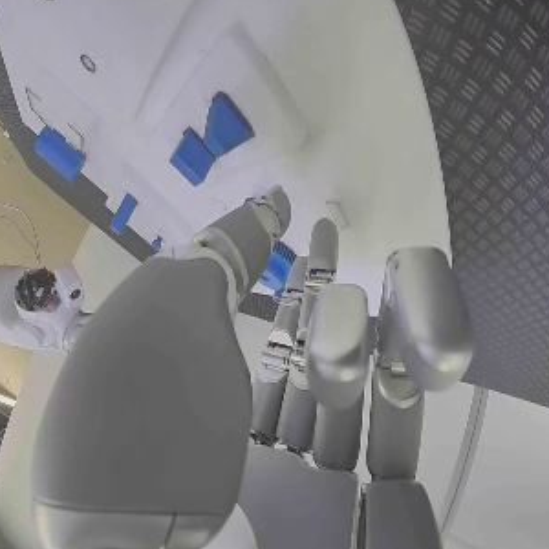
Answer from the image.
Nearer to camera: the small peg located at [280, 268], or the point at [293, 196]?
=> the point at [293, 196]
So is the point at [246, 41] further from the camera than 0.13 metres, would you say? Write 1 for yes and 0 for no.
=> 0
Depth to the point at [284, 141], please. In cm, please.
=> Roughly 11.4 centimetres from the viewpoint.
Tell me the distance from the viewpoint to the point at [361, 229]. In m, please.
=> Roughly 0.150 metres from the viewpoint.
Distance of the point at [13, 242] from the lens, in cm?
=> Close to 109.0 centimetres.
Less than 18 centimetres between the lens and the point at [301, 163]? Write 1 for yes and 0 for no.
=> 1
